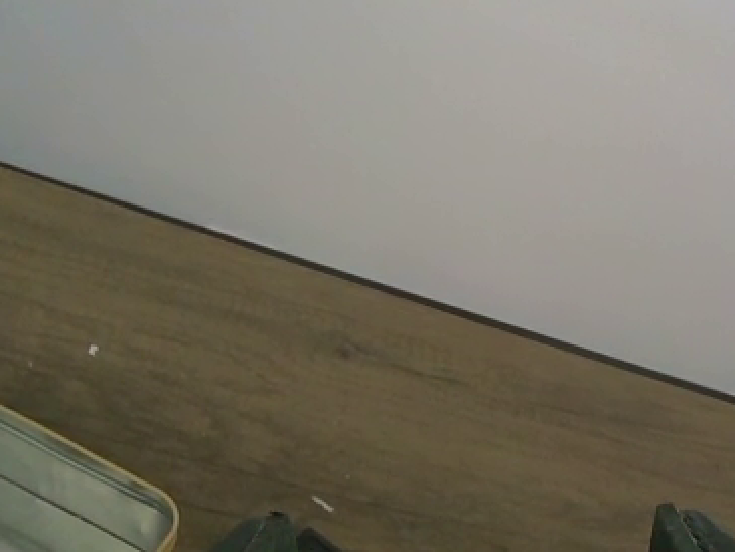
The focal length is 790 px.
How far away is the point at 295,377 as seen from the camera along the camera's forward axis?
57.9cm

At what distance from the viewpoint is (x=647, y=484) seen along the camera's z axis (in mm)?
603

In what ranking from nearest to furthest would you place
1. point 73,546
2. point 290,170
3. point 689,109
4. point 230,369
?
point 73,546 → point 230,369 → point 689,109 → point 290,170

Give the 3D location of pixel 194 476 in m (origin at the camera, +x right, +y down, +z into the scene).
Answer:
(-0.102, 0.120, 0.487)

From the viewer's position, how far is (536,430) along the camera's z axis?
61.4cm

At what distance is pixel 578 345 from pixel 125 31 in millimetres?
481

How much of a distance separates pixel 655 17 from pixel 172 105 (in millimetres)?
383

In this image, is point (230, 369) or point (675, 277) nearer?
point (230, 369)

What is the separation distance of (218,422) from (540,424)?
25.4 centimetres

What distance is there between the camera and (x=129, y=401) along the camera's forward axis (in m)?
0.518

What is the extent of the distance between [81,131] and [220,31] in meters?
0.150

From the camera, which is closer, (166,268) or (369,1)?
(369,1)

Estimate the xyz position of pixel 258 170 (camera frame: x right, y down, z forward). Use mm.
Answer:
(-89, -88, 677)

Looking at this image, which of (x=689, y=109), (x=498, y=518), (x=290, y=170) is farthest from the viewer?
(x=290, y=170)

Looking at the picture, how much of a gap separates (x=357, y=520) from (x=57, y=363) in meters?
0.213

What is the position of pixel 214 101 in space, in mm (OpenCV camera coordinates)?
(-120, -138, 646)

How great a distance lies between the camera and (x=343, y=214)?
694 mm

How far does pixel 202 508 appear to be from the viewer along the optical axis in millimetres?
471

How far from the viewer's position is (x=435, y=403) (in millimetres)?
603

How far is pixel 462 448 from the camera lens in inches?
22.57

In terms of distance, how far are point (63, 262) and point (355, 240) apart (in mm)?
235

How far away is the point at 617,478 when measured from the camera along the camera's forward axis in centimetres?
59.7
